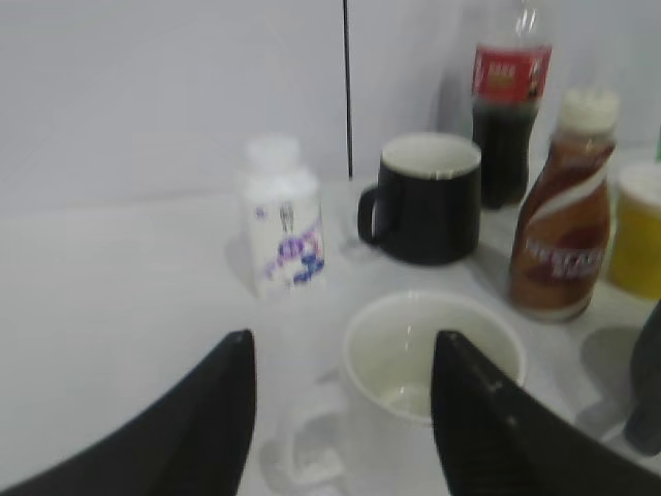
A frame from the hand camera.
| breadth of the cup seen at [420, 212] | 10 centimetres |
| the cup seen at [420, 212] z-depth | 40 centimetres |
